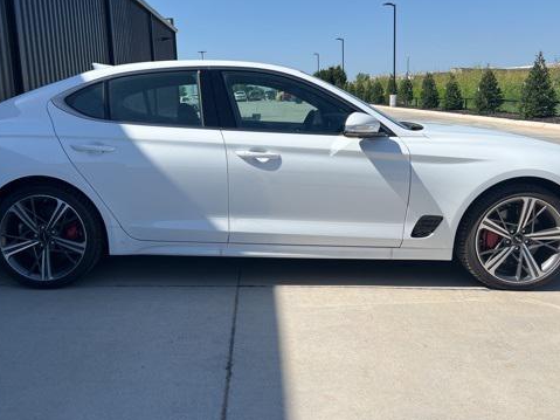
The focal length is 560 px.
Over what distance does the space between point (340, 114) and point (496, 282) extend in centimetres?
163

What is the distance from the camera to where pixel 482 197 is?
13.2 ft

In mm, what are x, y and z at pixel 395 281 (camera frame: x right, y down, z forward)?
(875, 541, 4363)

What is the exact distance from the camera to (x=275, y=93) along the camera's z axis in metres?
4.04

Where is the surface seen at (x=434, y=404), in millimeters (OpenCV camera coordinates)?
(717, 906, 2700)

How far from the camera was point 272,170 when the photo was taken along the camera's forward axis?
3.88m

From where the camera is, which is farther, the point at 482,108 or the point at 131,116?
the point at 482,108

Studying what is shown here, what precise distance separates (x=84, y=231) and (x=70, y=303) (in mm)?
513

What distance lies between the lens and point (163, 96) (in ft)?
13.1

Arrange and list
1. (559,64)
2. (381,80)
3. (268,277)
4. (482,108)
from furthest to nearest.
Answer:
(381,80), (559,64), (482,108), (268,277)

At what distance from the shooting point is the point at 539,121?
21994mm

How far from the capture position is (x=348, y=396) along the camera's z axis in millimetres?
2740

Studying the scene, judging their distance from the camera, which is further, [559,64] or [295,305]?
[559,64]

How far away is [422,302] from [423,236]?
17.9 inches

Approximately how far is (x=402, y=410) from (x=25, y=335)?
85.4 inches

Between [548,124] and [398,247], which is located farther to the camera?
[548,124]

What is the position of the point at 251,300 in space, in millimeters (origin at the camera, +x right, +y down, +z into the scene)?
(-194, 616, 3867)

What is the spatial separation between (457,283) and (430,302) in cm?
51

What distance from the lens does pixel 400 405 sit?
2.68 meters

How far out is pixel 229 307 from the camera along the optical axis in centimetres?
375

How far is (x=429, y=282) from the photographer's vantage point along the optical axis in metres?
4.35

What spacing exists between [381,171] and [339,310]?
99 cm

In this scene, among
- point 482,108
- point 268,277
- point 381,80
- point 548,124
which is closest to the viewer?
point 268,277
